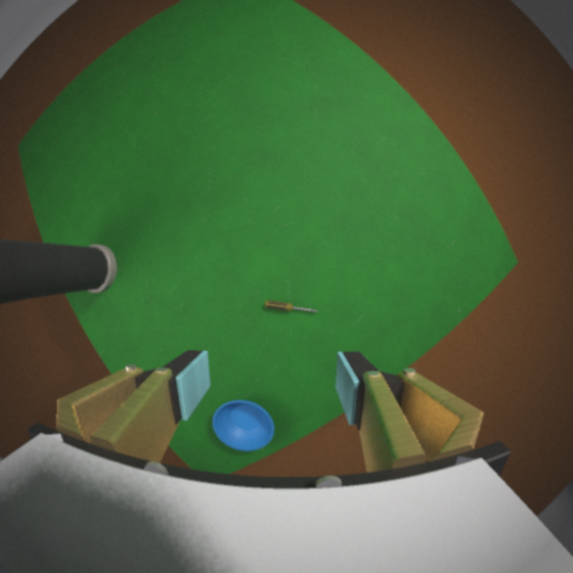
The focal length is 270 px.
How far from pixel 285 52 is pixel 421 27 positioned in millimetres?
2011

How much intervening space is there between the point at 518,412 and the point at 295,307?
2.195 m

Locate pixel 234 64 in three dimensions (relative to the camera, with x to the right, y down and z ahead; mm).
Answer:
(-102, -437, 396)

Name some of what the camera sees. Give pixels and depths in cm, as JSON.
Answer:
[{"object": "bowl", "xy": [243, 425], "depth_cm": 43.3}, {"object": "screwdriver", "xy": [283, 306], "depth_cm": 41.1}]

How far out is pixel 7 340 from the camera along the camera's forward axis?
1.401 metres

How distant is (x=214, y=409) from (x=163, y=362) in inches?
4.91

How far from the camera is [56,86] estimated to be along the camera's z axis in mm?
1257

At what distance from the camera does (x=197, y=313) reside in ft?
1.398

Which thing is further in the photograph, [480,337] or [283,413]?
[480,337]

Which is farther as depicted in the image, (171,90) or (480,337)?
(480,337)

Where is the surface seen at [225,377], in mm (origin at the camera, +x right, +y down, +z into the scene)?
(-104, 154, 432)

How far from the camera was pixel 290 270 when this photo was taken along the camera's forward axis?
0.419 meters

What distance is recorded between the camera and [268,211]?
0.414m

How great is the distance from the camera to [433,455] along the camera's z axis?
0.066m

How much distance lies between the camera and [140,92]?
0.402m

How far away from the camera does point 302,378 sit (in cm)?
42.9

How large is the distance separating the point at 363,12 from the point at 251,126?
6.644 feet
